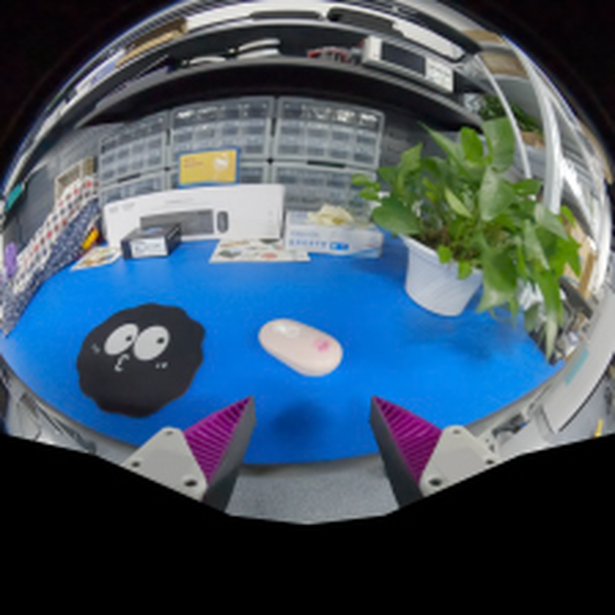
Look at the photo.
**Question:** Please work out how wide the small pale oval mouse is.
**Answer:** Around 47 mm.

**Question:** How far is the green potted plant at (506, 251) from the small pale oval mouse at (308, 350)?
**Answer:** Around 253 mm.

